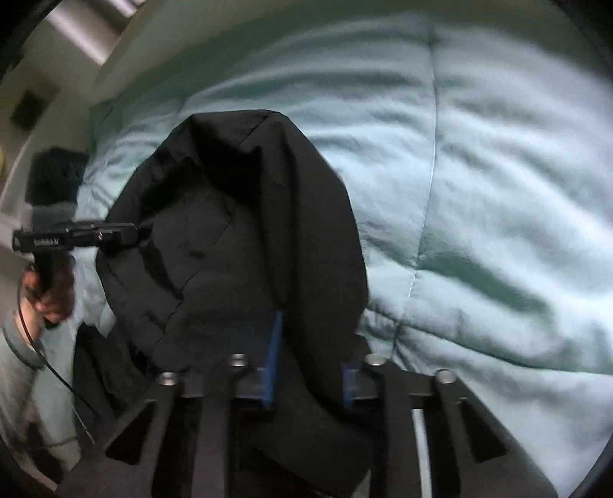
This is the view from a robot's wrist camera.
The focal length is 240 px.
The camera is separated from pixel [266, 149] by 12.8 cm.
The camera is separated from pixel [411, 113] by 12.9 cm.
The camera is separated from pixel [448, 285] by 10.4 cm.
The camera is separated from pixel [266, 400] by 6.1 cm.
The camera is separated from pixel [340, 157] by 15.1 cm.
